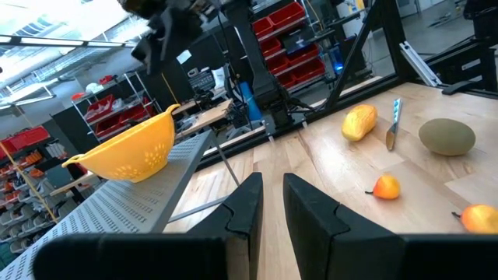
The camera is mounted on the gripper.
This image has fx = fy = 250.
lateral gap from the gripper to the olive-green oval fruit - right: 262 mm
tool-frame planar TCP move to the small red-orange toy pear near (386, 190) - right: 170 mm, down: 119 mm
the yellow colander offset left or right of the jaws - left: 177 mm
forward distance from fingertips along the gripper's axis to the small red-orange toy pear near (386, 190) - 196 mm
the yellow colander observed depth - 341 mm
